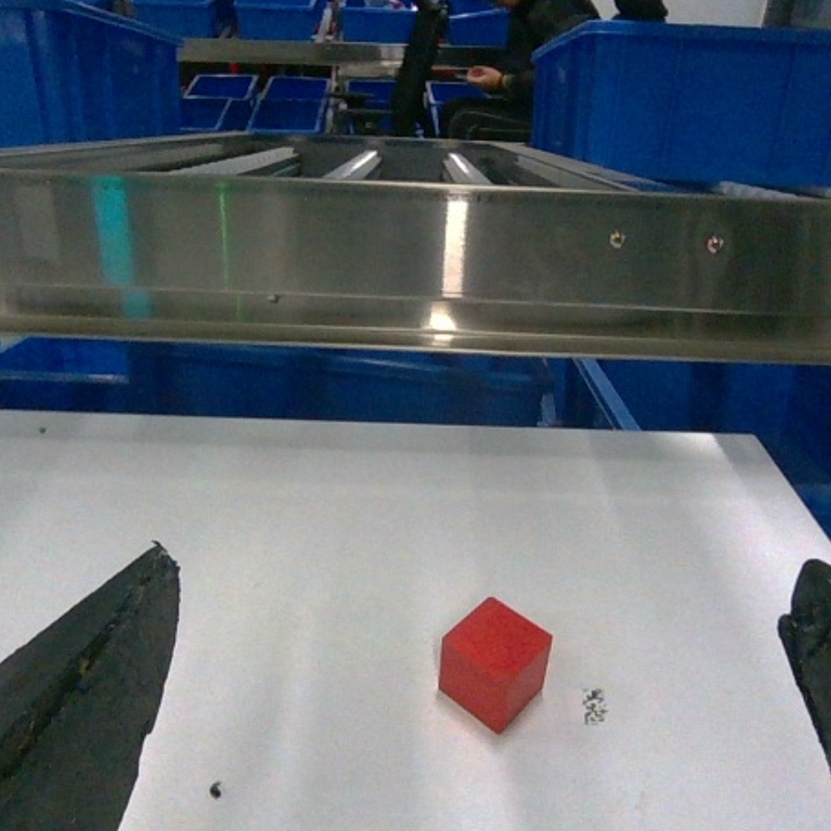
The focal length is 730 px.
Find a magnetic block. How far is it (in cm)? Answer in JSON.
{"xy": [494, 663], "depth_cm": 30.8}
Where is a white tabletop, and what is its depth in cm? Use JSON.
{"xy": [276, 543], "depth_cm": 42.5}
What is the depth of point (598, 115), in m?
0.897
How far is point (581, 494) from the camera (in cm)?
47.4
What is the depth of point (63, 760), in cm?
7.3
